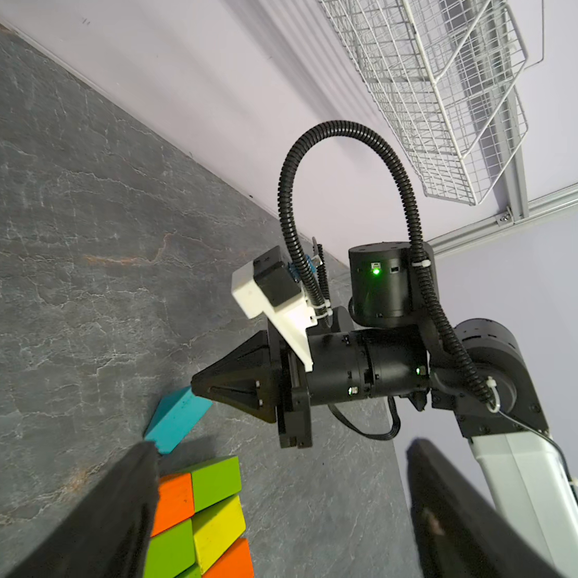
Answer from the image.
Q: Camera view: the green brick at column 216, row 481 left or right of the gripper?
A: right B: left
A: B: left
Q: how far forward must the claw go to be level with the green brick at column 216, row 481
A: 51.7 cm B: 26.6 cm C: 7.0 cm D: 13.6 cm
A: D: 13.6 cm
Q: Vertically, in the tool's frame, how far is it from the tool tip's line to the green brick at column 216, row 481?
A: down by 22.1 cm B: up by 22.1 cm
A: A: down by 22.1 cm
